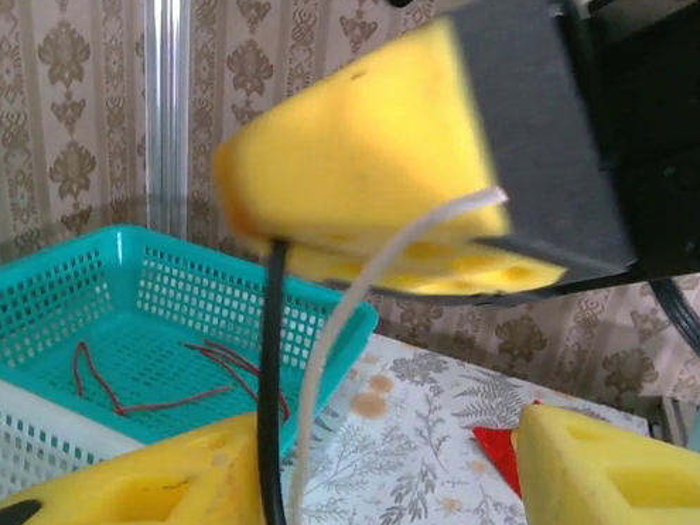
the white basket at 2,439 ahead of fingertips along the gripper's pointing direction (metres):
0.218
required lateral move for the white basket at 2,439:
left
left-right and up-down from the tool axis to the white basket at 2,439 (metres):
left 0.281, down 0.232
